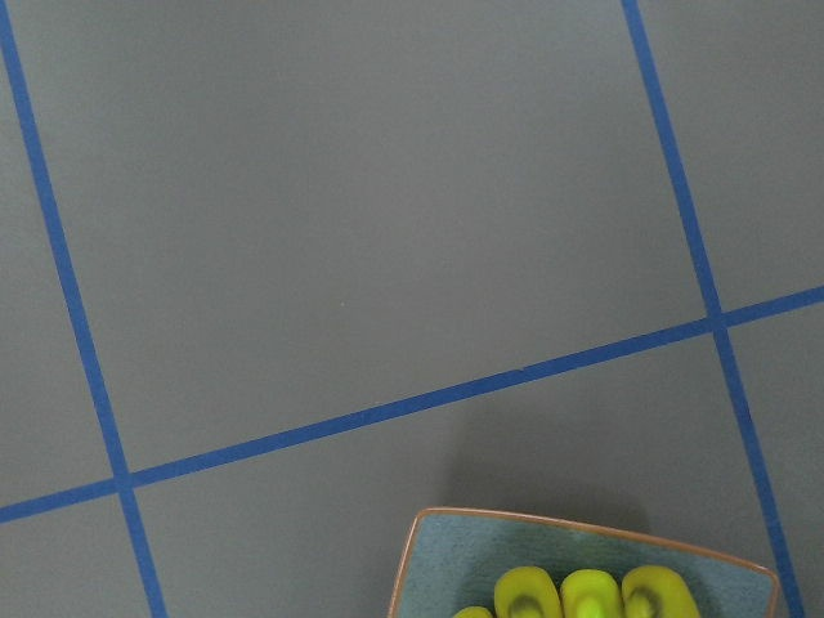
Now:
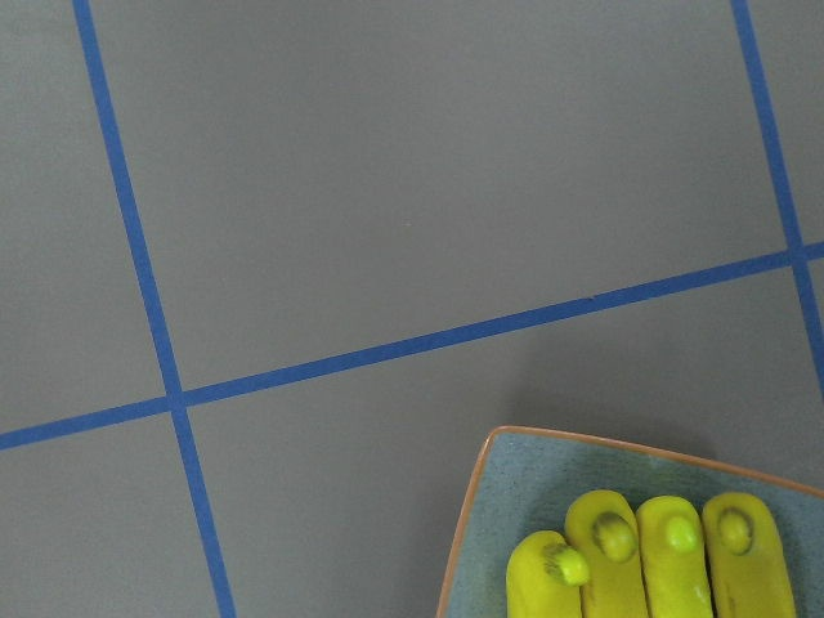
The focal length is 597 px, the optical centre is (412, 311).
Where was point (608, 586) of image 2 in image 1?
out of view
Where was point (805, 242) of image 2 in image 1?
[724, 310]
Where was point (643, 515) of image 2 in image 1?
[565, 590]
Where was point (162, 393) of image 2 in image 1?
[110, 475]
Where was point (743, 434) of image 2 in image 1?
[672, 495]
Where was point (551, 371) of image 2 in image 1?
[486, 441]
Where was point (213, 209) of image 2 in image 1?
[154, 295]
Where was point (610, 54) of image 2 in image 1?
[532, 137]
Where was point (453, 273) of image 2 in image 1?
[389, 350]
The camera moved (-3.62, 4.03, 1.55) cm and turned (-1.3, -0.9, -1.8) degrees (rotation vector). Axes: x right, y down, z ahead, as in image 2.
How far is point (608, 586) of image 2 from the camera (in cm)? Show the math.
Same point in image 1: out of view, so can't triangulate
Depth by eye ~ 30.1 cm
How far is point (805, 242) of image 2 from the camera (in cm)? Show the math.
Same point in image 1: (724, 310)
Lens distortion: small
Corrected for the turn = (724, 310) rotated by (1.3, 0.9, 1.8) degrees = (736, 306)
Parallax in x = 736 - 805 = -69 px
Pixels from centre = 736 - 412 = 324 px
Depth = (focal length * move right - pixels from centre * move ahead) / parallax = (597 * (-3.62) - 324 * 1.55) / (-69) = (-2161.14 - 502.2) / (-69) = -2663.34 / (-69) = 38.6 cm
